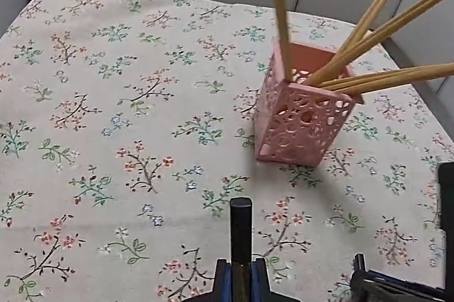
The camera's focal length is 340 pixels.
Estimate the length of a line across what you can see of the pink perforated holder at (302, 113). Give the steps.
Real span ≈ 11.6 cm
Edge pixels: (296, 164), (321, 48)
Apparent span = sqrt((321 - 296)^2 + (164 - 48)^2) = 119 px
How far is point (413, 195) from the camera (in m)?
0.350
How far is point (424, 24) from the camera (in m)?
0.944
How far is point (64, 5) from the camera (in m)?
0.393
